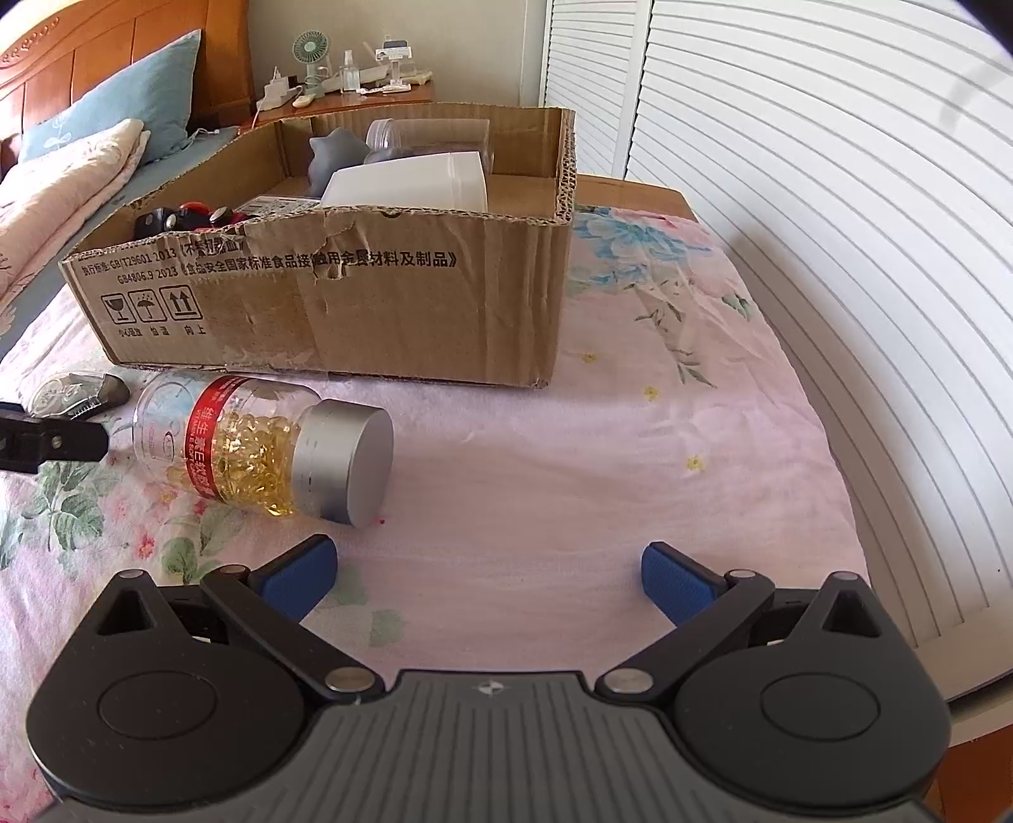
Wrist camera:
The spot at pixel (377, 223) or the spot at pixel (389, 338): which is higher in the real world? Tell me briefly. The spot at pixel (377, 223) is higher.
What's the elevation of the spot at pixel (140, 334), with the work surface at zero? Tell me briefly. It's 3.1 cm up.
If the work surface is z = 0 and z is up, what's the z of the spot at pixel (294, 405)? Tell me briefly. It's 4.3 cm up.
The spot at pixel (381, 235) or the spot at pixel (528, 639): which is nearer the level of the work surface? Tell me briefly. The spot at pixel (528, 639) is lower.
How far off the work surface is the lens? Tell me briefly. The camera is at 14.2 cm.
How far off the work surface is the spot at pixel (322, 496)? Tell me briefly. Its height is 3.2 cm.
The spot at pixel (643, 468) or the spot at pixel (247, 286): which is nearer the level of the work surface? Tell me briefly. It's the spot at pixel (643, 468).
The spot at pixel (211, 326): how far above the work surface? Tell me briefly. Its height is 3.4 cm.
